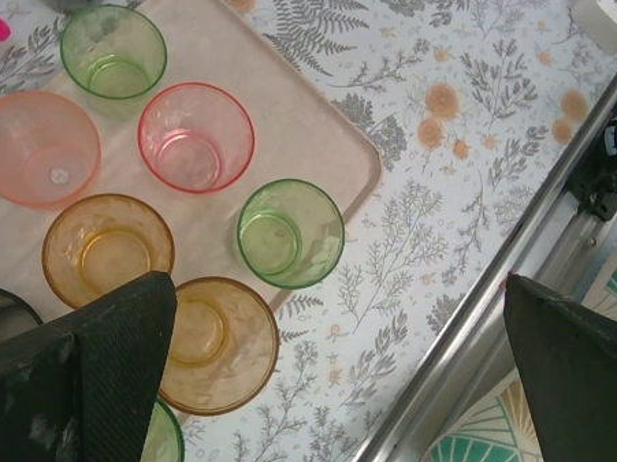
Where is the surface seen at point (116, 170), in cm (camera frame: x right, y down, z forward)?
(-16.2, -5.2, 45.9)

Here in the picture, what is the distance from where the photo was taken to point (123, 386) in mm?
117

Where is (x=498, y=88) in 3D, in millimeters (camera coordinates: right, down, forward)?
(214, -161, 588)

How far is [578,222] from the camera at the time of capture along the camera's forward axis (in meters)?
0.598

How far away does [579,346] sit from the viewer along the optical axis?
0.099 meters

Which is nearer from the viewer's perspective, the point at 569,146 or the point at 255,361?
the point at 255,361

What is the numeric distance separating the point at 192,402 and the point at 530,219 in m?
0.417

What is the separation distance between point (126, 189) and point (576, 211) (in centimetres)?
48.3

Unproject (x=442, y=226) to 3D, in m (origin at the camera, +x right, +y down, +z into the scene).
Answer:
(0.138, -0.005, 0.546)

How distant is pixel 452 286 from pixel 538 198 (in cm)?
15.1

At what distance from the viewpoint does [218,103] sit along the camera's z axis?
1.348ft

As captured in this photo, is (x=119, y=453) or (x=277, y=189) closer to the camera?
(x=119, y=453)

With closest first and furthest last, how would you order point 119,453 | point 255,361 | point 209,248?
point 119,453 < point 255,361 < point 209,248

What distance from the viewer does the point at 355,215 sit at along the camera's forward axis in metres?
0.519

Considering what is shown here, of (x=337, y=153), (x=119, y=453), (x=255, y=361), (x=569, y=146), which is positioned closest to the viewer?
(x=119, y=453)

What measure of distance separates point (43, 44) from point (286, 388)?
14.32 inches

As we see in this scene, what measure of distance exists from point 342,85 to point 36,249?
0.314m

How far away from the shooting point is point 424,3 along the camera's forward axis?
0.573 meters

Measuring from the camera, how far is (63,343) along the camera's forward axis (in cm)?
9.5

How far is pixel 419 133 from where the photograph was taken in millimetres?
551

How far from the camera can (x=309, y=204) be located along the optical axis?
17.08 inches

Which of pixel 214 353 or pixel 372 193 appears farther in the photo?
pixel 372 193

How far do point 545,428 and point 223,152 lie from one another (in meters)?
0.406
